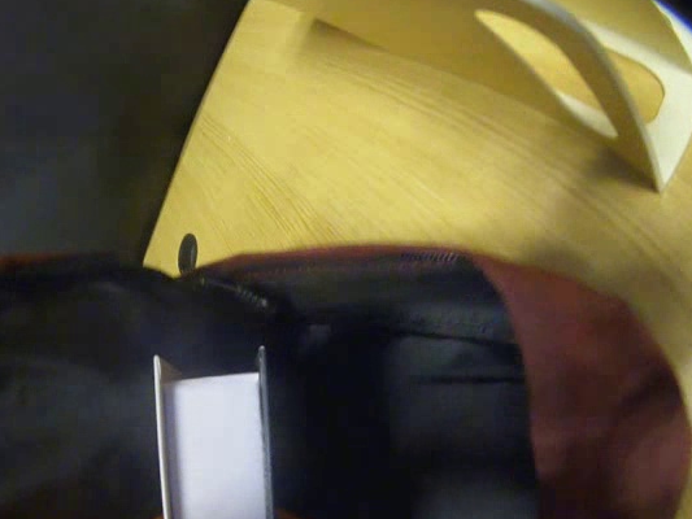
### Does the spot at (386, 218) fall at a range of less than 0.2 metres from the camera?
Nope

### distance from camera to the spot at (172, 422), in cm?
10.6 centimetres or so.

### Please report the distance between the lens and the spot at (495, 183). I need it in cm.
20.7 centimetres, roughly.

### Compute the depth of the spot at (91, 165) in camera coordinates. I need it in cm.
About 42.0 centimetres.

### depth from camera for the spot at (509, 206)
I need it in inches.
Looks like 7.9 inches.

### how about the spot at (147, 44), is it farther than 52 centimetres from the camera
Nope

